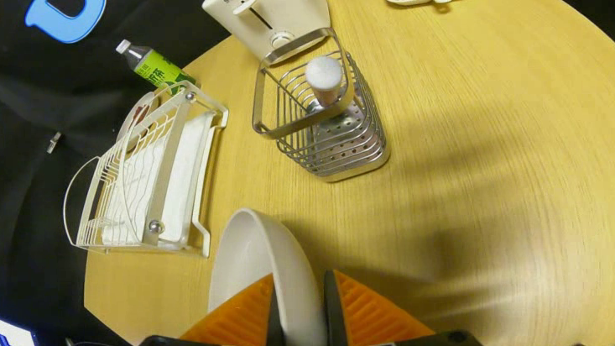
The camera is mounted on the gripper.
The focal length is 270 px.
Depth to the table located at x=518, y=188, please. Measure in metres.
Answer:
0.164
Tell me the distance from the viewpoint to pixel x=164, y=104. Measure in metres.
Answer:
0.380
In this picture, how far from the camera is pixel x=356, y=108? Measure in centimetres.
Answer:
19.8
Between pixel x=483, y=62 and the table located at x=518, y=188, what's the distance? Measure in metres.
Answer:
0.148
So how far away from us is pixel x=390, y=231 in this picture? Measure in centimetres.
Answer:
21.6
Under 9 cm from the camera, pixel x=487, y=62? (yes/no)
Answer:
no
